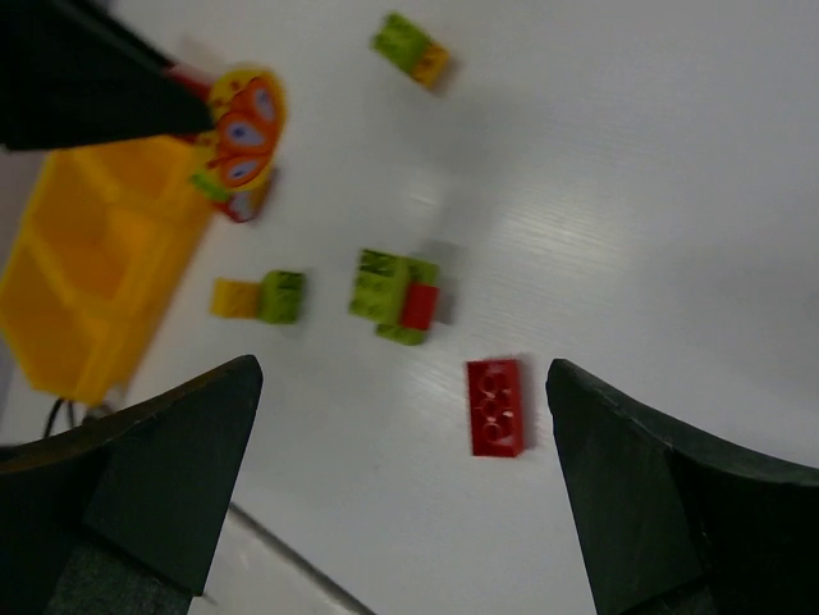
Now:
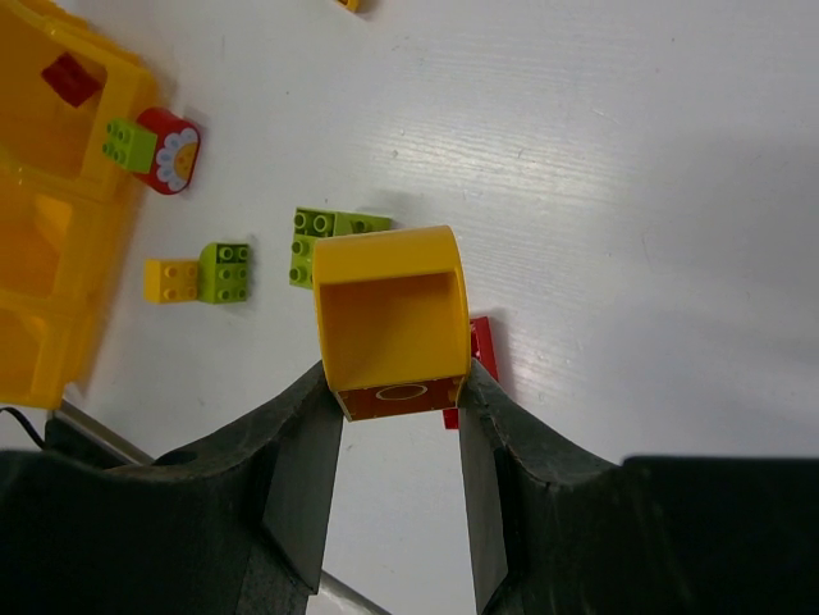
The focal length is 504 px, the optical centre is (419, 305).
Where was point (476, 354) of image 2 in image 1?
[504, 391]
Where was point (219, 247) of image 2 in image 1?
[281, 274]
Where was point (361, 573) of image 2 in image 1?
[373, 588]
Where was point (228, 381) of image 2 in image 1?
[268, 395]
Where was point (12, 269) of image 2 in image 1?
[84, 273]
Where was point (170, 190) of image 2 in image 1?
[239, 219]
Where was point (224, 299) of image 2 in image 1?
[280, 320]
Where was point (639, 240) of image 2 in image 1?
[655, 306]
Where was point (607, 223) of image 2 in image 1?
[629, 289]
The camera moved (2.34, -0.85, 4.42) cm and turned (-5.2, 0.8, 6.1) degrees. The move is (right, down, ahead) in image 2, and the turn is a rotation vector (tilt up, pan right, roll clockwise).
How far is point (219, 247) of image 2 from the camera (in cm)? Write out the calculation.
Match in image 1: (281, 274)
Lens distortion: small
Without the rotation = (281, 274) rotated by (5.2, -0.8, -6.1) degrees = (267, 243)
Shift in x = 267 - 219 = 48 px
Pixels from centre = 267 - 419 = -152 px
Depth = (focal length * move right - pixels from centre * move ahead) / shift = (504 * 2.34 - (-152) * 4.42) / 48 = (1179.36 - (-671.84)) / 48 = 1851.2 / 48 = 38.6 cm
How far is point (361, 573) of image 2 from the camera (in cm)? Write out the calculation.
Match in image 1: (373, 588)
Lens distortion: small
Without the rotation = (373, 588) rotated by (5.2, -0.8, -6.1) degrees = (395, 534)
Shift in y = 534 - 573 = -39 px
Pixels from centre = 534 - 305 = 229 px
Depth = (focal length * move down - pixels from centre * move ahead) / shift = (504 * (-0.85) - 229 * 4.42) / (-39) = (-428.4 - 1012.18) / (-39) = -1440.58 / (-39) = 36.9 cm
